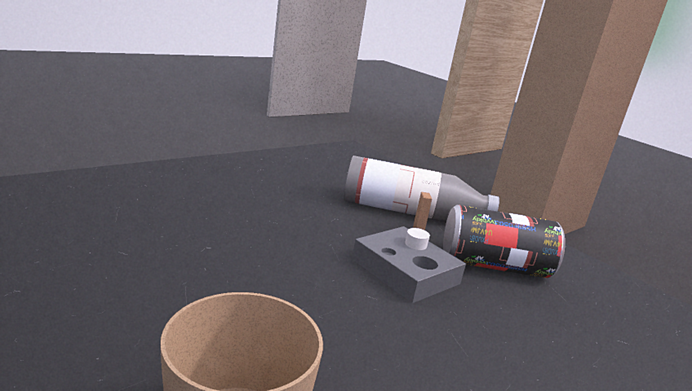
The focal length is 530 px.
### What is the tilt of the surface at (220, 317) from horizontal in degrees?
86°.

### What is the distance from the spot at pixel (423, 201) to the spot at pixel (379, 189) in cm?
7.5 centimeters.

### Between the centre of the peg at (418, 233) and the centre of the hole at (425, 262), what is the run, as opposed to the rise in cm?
3.9 centimeters.

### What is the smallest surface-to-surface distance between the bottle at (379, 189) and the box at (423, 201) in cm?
2.7 centimeters.

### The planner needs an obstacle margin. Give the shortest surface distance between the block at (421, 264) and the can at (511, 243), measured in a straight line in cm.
0.9 centimeters.

